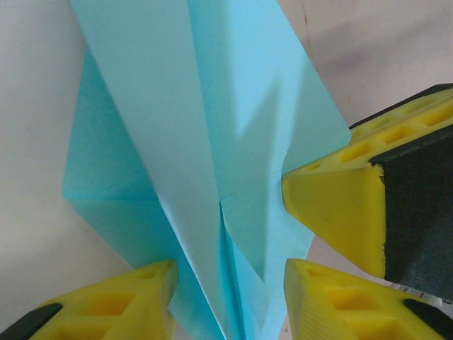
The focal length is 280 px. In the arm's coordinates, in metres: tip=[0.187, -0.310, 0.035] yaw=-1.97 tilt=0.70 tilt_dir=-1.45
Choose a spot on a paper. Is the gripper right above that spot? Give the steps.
Paper: at (225, 106)
Going straight down, the gripper lands at: (214, 261)
Error right in the image ≈ 0.004 m
Error up in the image ≈ 0.056 m
Image right, in the arm's axes = (cos(yaw), sin(yaw)) = (cos(-1.97), sin(-1.97)) = (-0.389, -0.921)
Image up, in the arm's axes = (-sin(yaw), cos(yaw)) = (0.921, -0.389)
Move = error right × image right + error up × image up = 0.004 × (-0.389, -0.921) + 0.056 × (0.921, -0.389) = (0.050, -0.025) m
Target = tip + move = (0.187, -0.310) + (0.050, -0.025) = (0.237, -0.335) m
Distance to move = √(0.050² + (-0.025)²) = 0.056 m
Lined up (within 0.02 m)? 0.056 ≥ 0.02, so no
